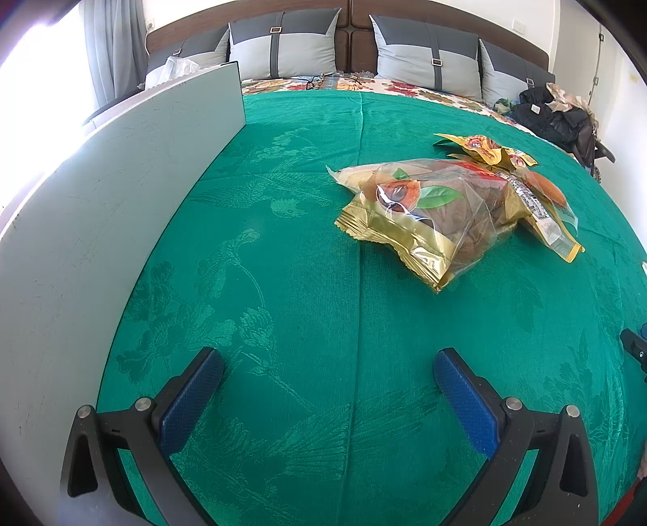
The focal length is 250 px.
[request] By what amount is pixel (274, 200) deeper than pixel (436, 352)? (Unit: m) A rough figure will do.
[reply] 0.07 m
[request] Please tell me the depth of pixel (509, 357) as seen from the camera. (Unit: m) A rough figure will do.
[reply] 0.11 m
[request] Give me the range from the camera to pixel (381, 207). (Unit: m) A rough figure will do.
[reply] 0.12 m
[request] Estimate the camera's range to pixel (511, 410). (Unit: m) A rough figure will do.
[reply] 0.06 m
[request] distance from pixel (509, 357) to pixel (274, 200)? (Unit: m) A rough figure will do.
[reply] 0.19 m
[request] Estimate the distance that separates pixel (436, 352) and pixel (203, 342). (Unit: m) A rough figure will do.
[reply] 0.12 m
